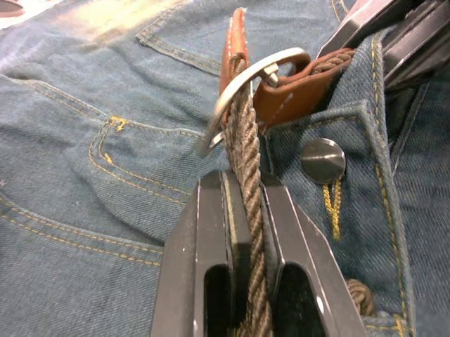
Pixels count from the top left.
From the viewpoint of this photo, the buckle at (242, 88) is 8.0 centimetres away.
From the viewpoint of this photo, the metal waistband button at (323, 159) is 9.5 centimetres away.
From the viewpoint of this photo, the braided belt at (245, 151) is 7.4 centimetres away.
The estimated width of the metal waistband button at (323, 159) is 1.5 centimetres.
